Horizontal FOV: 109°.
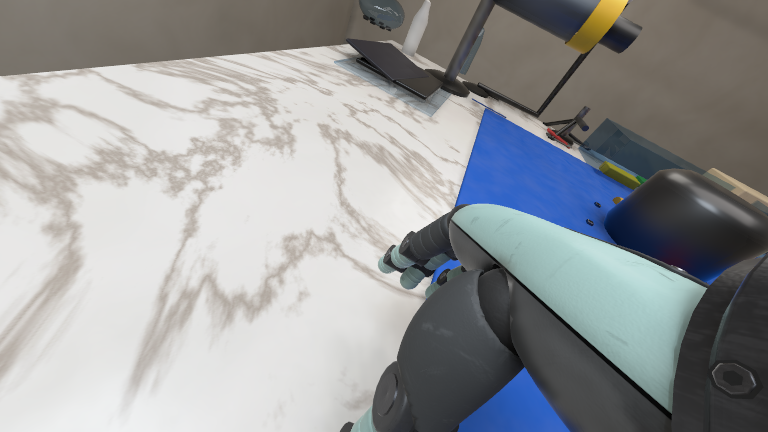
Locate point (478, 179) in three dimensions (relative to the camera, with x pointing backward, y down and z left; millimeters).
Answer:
(-512, -67, -174)

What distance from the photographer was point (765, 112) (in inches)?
76.52

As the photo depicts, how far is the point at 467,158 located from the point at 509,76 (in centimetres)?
225.0

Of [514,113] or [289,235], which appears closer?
[289,235]

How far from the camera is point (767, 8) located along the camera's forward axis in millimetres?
1711

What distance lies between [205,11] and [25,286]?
1698 millimetres

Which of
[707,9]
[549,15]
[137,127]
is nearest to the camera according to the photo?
[137,127]

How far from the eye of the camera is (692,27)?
6.093ft

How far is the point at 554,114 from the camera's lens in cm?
238.7

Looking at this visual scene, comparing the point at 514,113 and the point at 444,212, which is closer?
the point at 444,212

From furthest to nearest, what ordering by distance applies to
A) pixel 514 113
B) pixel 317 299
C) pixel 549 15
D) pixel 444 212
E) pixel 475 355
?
pixel 514 113 → pixel 549 15 → pixel 444 212 → pixel 317 299 → pixel 475 355

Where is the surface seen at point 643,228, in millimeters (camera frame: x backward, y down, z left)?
(-498, 22, -464)

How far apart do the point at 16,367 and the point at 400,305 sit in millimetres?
241

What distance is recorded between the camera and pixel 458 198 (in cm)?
43.7

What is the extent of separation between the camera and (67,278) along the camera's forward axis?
0.599ft

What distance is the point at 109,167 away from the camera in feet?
0.826

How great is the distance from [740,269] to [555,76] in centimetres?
281.7

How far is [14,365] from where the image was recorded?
0.147m

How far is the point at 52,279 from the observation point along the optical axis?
0.179m

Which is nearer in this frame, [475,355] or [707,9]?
[475,355]

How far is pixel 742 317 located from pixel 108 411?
241 mm

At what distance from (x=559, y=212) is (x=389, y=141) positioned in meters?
0.360

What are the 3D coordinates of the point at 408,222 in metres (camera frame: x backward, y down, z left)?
(-0.358, 0.008, -0.032)
